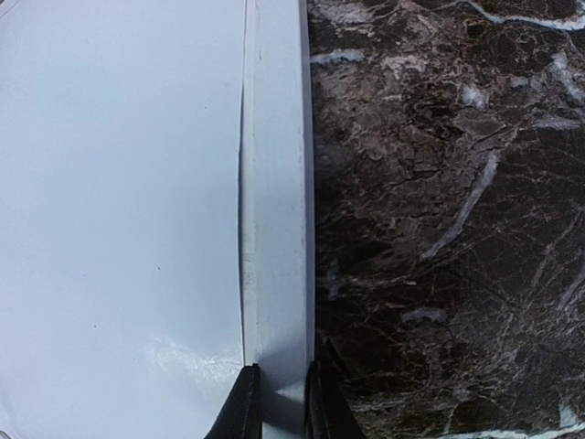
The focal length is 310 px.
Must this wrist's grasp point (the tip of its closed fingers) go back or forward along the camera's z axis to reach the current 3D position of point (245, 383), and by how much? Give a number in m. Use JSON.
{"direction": "back", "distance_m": 0.017}

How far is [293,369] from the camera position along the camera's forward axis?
85 millimetres

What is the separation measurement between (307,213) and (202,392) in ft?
0.275

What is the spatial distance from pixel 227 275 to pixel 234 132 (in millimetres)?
52

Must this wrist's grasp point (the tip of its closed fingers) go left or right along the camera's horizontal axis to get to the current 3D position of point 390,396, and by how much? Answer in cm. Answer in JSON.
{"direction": "right", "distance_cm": 3.6}

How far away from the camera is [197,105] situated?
11.3cm

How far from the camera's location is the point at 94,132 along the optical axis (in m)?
0.124

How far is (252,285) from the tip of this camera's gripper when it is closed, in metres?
0.034

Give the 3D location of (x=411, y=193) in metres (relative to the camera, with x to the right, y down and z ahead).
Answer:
(0.039, -0.008, 0.090)

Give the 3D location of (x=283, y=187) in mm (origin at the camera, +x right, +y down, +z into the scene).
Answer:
(0, -10, 98)

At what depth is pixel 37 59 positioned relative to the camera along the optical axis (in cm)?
13.6

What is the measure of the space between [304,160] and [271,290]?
0.042m

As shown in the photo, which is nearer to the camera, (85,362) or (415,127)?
(415,127)

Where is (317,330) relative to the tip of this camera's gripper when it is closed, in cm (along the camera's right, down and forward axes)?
(1.1, -1.5, 0.6)

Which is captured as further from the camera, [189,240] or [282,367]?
[189,240]

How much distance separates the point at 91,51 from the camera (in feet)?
0.413

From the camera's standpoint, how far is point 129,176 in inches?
4.73

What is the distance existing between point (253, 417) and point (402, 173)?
0.080 metres

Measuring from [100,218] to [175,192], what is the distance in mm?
43

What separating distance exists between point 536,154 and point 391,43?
6.1 centimetres

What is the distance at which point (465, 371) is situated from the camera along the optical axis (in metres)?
0.085

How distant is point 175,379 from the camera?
11.5 cm

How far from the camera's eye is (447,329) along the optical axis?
0.286 feet

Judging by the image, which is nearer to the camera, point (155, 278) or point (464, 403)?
point (464, 403)

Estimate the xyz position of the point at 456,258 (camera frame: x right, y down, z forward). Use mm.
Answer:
(53, 12, 87)
